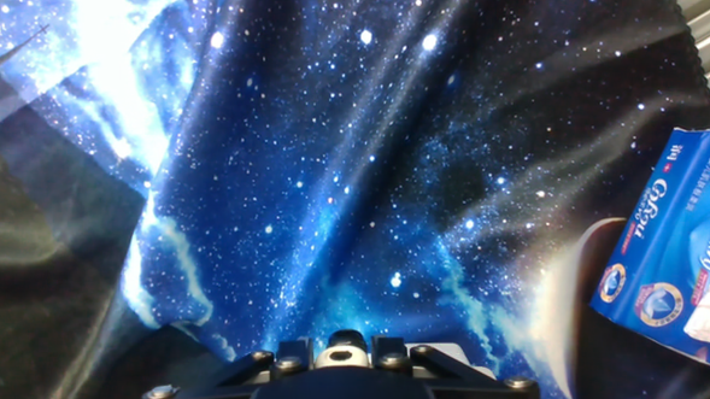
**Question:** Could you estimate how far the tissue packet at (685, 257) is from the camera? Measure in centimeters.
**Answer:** roughly 30.2 centimeters

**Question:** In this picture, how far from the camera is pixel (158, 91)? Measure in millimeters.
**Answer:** roughly 368 millimeters

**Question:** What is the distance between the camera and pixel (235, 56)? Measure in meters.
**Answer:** roughly 0.343 meters

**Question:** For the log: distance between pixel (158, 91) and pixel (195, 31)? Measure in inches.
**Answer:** roughly 1.8 inches

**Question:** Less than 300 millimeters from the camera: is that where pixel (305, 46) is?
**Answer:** no

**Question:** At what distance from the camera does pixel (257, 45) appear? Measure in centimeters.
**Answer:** roughly 35.2 centimeters

